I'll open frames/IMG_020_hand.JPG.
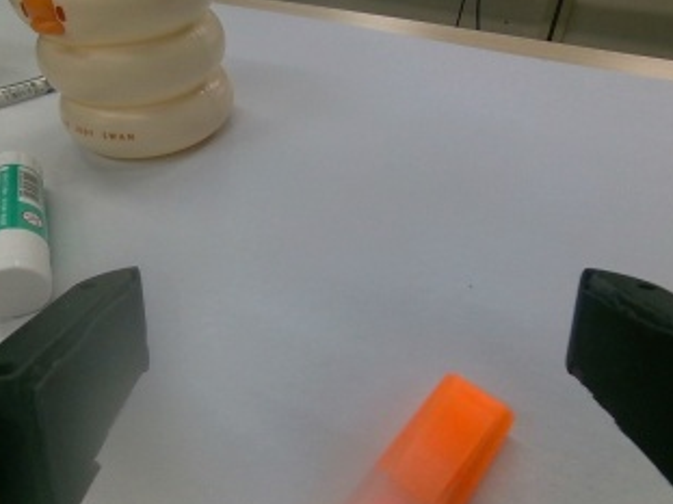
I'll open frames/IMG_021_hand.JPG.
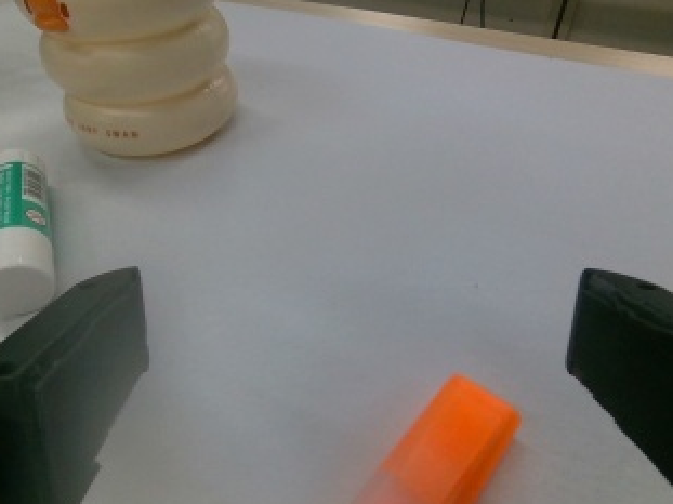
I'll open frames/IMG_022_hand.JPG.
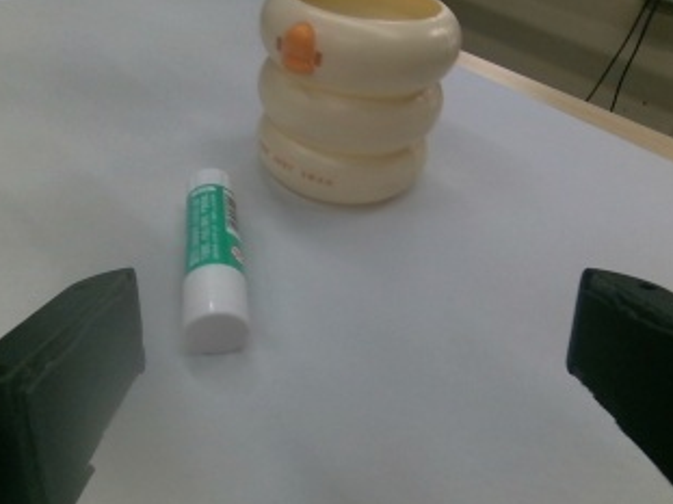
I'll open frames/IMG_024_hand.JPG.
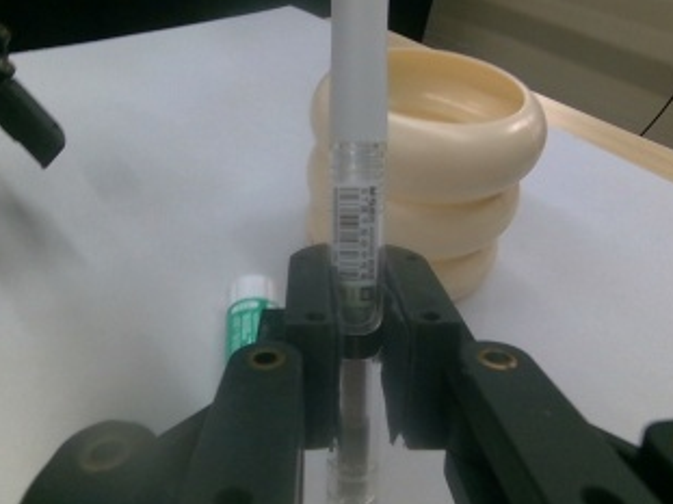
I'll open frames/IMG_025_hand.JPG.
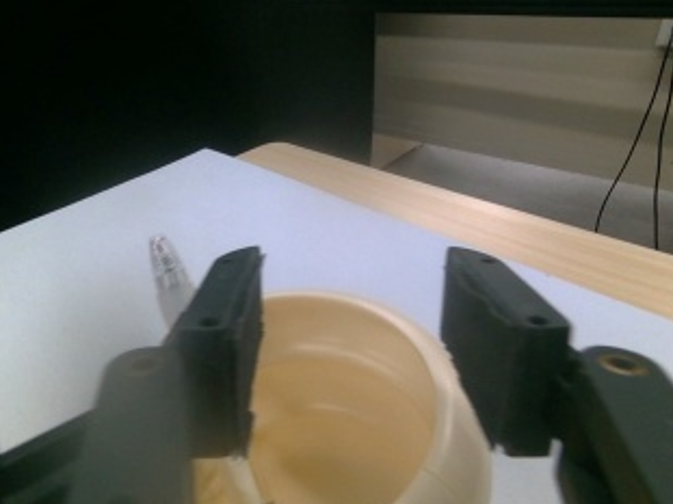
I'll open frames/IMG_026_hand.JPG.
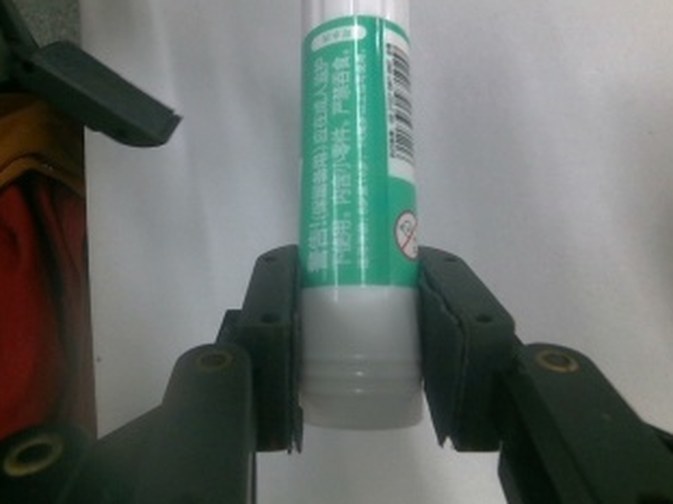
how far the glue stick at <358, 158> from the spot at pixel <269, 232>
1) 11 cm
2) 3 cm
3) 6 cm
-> 1
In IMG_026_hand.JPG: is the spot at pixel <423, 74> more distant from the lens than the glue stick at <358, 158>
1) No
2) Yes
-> 2
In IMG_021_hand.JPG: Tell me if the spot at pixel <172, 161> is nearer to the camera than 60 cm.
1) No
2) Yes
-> 2
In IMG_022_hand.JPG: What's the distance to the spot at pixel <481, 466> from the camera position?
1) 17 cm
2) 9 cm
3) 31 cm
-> 1
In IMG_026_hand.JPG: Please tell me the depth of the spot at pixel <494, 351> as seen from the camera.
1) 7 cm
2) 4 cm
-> 1
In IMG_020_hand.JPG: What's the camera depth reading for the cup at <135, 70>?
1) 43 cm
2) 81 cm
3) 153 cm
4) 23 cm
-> 4
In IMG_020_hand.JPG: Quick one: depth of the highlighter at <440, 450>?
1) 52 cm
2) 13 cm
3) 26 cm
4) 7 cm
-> 2
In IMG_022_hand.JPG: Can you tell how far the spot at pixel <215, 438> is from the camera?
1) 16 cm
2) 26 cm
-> 1
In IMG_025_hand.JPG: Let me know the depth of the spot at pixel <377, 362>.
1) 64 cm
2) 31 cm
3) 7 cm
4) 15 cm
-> 4
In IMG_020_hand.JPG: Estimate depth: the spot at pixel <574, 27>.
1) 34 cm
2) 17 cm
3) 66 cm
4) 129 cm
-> 4
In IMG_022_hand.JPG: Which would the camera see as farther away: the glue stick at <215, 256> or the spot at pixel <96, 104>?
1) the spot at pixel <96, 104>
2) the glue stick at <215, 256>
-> 1
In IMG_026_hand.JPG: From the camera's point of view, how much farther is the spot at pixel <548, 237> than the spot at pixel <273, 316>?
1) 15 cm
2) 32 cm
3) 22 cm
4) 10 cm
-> 4
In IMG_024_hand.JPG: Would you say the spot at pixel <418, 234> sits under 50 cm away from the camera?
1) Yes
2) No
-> 1
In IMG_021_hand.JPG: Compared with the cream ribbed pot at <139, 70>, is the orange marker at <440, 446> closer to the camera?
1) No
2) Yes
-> 2
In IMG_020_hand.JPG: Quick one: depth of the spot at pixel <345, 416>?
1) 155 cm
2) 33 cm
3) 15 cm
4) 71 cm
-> 3
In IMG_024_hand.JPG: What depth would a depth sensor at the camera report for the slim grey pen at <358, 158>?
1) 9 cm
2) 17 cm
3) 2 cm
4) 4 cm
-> 1
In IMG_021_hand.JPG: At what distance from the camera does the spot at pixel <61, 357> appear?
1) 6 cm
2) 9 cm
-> 1
